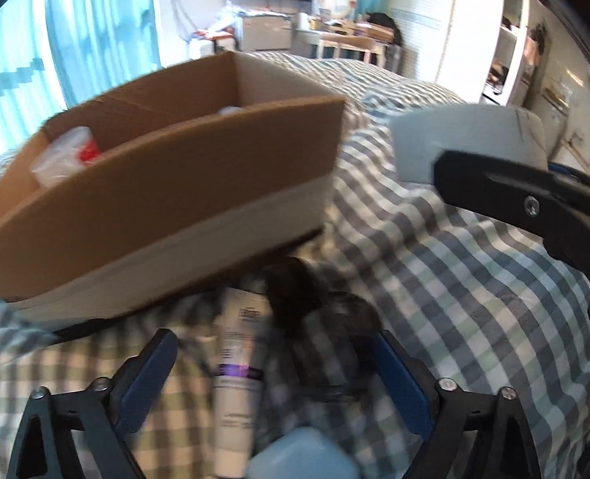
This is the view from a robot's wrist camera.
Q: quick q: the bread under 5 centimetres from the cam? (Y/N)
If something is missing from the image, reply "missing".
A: missing
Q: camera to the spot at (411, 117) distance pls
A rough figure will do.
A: Roughly 9 centimetres
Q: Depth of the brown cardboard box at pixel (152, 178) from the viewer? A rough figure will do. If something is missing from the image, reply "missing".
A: Roughly 8 centimetres
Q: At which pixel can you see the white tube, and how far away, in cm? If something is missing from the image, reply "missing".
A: (238, 374), 12 centimetres
